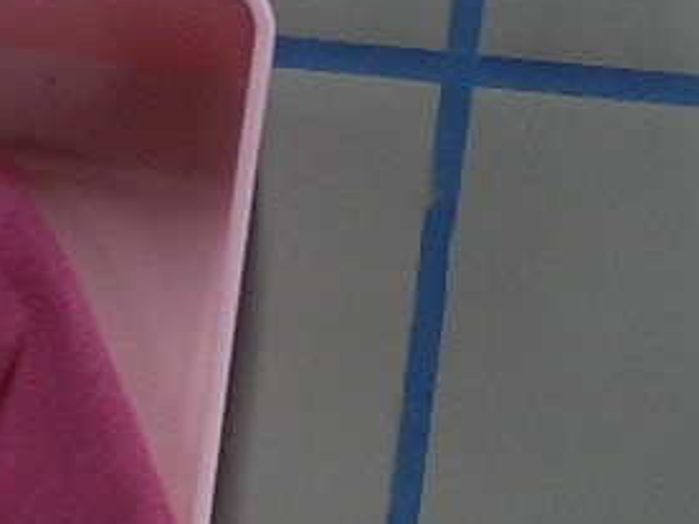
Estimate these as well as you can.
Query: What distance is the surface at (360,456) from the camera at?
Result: Looking through the camera, the surface at (360,456) is about 15.2 inches away.
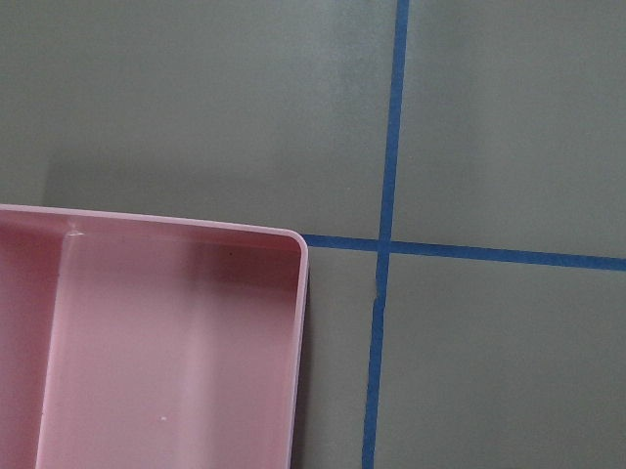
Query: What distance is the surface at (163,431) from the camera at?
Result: Looking through the camera, the surface at (163,431) is about 15.3 inches away.
